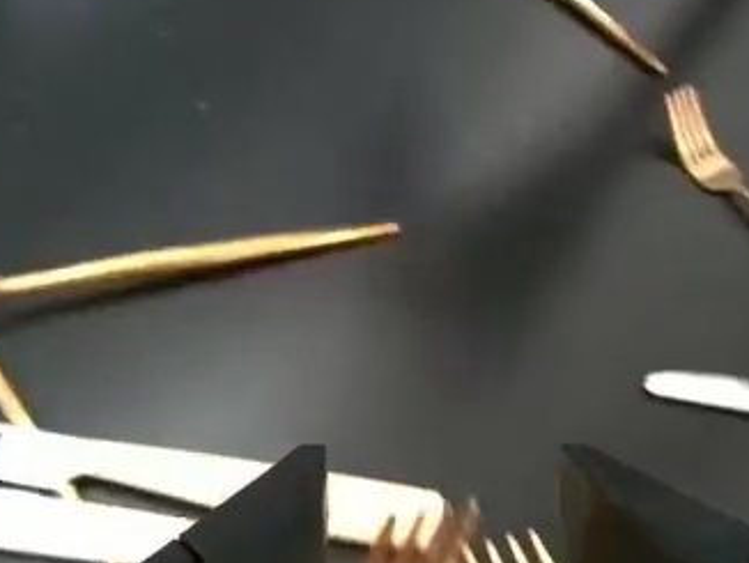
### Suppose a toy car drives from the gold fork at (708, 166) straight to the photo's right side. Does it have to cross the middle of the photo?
no

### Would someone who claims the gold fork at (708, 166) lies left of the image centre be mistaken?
yes

